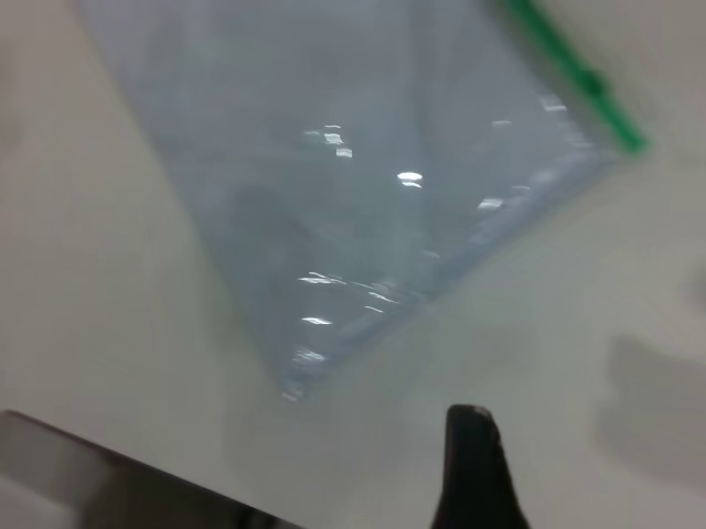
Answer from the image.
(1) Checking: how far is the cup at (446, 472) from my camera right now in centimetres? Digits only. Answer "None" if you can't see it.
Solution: None
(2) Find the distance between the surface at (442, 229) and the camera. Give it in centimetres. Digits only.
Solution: 35.8
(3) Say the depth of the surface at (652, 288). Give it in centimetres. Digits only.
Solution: 31.4
